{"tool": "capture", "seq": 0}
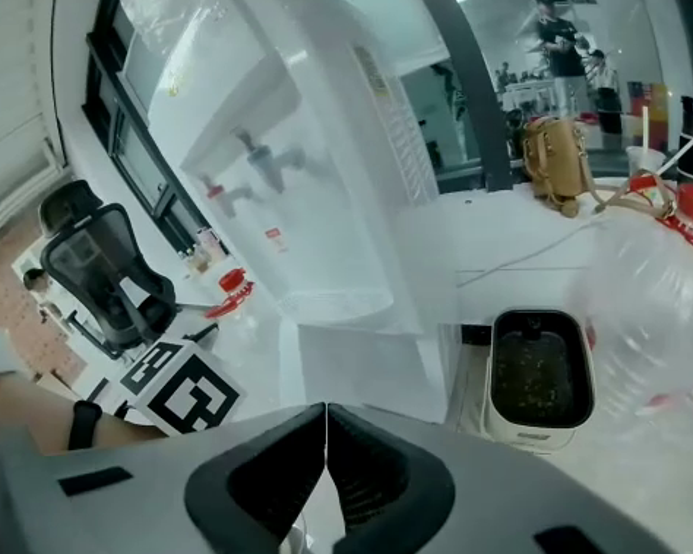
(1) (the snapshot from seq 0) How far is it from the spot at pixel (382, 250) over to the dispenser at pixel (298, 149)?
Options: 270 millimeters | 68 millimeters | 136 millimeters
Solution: 136 millimeters
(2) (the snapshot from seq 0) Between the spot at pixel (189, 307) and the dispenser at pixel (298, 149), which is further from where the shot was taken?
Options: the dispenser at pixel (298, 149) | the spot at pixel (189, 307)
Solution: the spot at pixel (189, 307)
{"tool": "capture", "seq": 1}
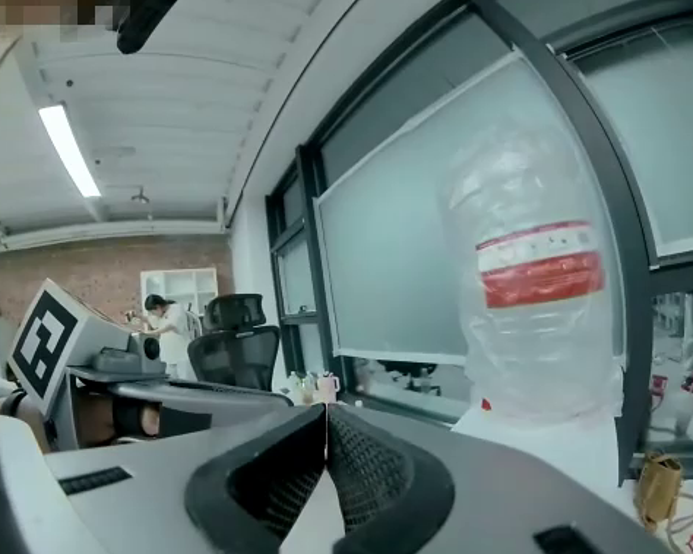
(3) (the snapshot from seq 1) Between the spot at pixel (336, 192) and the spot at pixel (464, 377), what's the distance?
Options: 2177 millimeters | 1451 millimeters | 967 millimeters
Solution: 1451 millimeters
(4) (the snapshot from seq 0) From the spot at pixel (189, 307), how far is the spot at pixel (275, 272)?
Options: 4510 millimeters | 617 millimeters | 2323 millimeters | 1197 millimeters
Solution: 2323 millimeters
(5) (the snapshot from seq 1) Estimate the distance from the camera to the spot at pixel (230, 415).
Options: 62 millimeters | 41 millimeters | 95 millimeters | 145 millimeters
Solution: 95 millimeters
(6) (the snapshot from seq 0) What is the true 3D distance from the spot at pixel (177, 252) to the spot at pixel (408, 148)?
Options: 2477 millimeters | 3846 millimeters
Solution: 2477 millimeters
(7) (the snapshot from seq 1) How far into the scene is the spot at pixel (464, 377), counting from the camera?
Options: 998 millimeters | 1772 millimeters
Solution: 998 millimeters
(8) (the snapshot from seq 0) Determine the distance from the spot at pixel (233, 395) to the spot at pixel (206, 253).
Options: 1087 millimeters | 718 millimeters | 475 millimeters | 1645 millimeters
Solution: 1645 millimeters
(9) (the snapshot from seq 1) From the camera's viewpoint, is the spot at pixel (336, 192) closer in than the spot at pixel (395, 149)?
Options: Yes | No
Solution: No
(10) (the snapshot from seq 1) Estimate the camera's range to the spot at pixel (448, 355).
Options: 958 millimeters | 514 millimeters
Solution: 958 millimeters
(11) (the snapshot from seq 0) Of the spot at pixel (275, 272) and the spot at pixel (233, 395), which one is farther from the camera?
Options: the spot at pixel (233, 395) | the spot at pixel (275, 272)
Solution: the spot at pixel (275, 272)
